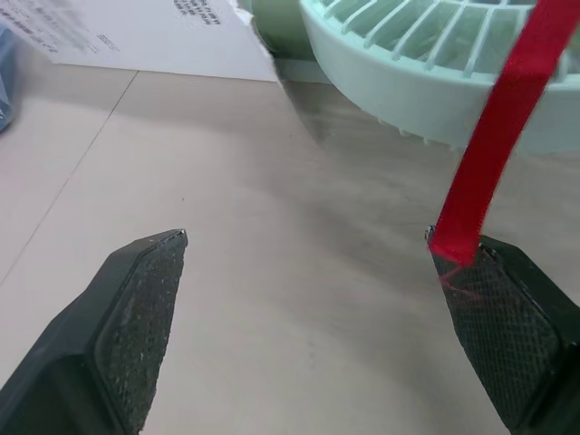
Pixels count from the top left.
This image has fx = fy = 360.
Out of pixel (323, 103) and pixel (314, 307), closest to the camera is pixel (314, 307).
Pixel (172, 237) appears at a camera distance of 0.092 m.
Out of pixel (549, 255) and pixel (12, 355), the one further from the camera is pixel (12, 355).
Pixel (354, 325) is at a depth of 0.135 m.
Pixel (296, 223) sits 0.164 m from the camera.
